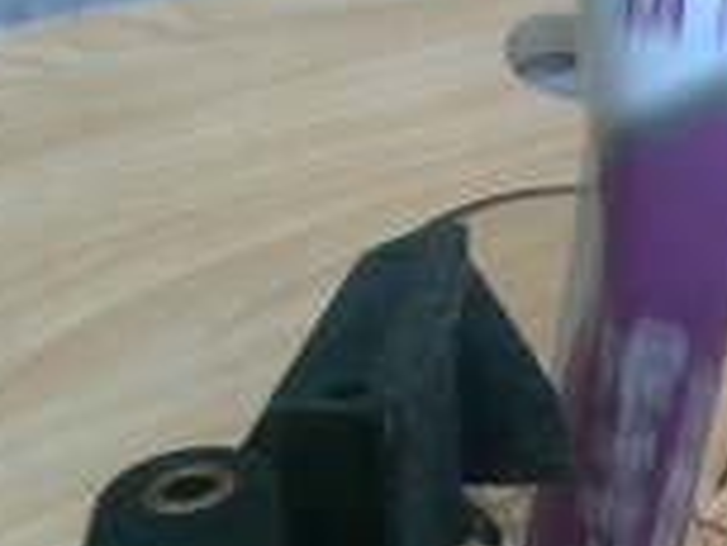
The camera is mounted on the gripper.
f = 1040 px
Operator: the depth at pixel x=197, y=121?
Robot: The camera is 0.326 m from pixel x=197, y=121.
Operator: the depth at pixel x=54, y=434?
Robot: The camera is 0.254 m from pixel x=54, y=434.
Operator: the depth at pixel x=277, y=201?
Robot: The camera is 0.302 m from pixel x=277, y=201.
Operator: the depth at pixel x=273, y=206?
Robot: The camera is 0.301 m from pixel x=273, y=206.
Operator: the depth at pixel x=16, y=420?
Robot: The camera is 0.257 m from pixel x=16, y=420.
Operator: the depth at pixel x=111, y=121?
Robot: The camera is 0.326 m from pixel x=111, y=121.
